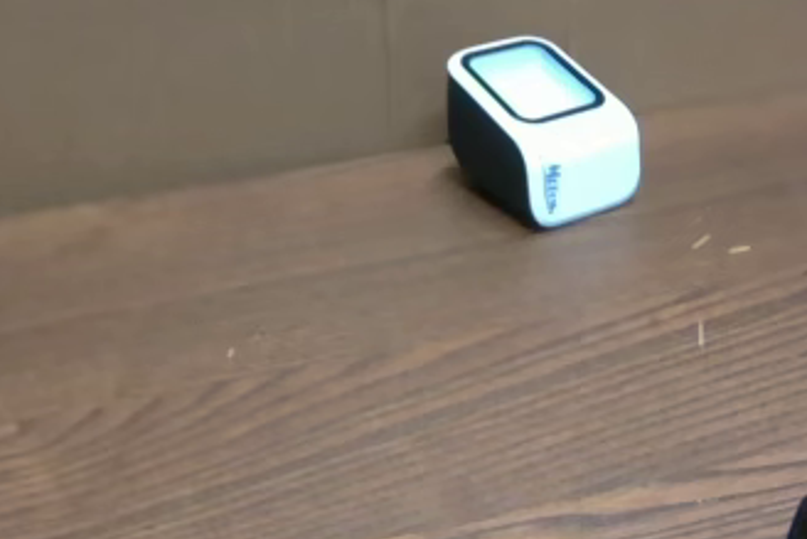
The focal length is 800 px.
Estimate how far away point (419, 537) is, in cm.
31.1
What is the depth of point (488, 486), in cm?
33.1
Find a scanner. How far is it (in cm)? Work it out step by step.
Pixel: (544, 126)
Edge pixels: (456, 156), (620, 102)
Span in pixels = √((620 − 456)² + (156 − 102)²) = 173 px
Physical span ≈ 11.3 cm
Depth = focal length × physical span / span in pixels = 800 × 11.3 / 173 = 52.3 cm
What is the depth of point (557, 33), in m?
0.634
